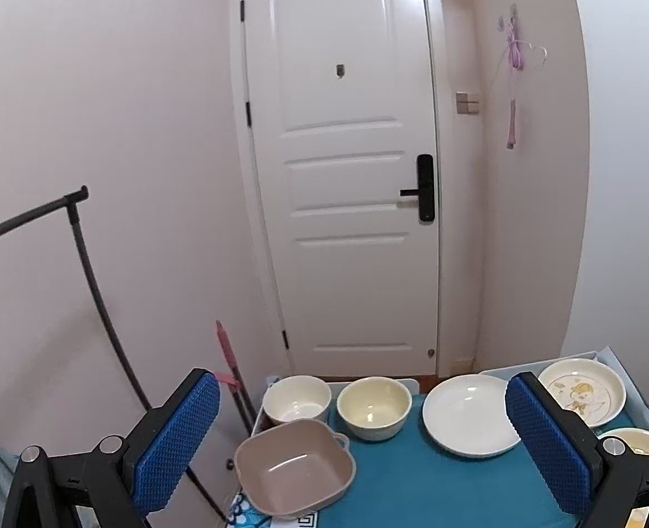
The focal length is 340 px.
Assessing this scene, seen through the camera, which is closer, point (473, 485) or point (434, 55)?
point (473, 485)

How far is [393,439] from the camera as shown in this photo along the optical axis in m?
0.53

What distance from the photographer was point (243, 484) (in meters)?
0.42

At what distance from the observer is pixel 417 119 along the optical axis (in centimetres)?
123.4

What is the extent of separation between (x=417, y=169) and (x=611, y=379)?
1057 millimetres

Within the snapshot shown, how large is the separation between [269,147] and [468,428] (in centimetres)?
129.4

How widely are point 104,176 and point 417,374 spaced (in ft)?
5.15

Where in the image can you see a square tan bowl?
(294, 468)

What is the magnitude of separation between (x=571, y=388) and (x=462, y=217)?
931 mm

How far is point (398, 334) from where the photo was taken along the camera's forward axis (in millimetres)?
1554

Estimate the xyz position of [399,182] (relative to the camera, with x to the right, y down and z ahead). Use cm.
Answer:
(29.7, -33.6, 133.2)

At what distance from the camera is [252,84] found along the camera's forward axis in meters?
1.32

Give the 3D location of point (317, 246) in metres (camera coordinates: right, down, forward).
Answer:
(-0.032, -0.078, 1.500)

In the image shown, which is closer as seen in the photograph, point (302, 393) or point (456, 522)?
point (456, 522)

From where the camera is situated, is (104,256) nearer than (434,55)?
Yes

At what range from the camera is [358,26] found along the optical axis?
1.15 meters

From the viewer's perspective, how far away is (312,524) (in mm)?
383

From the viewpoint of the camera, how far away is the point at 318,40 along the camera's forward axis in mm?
1204

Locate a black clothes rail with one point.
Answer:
(21,219)
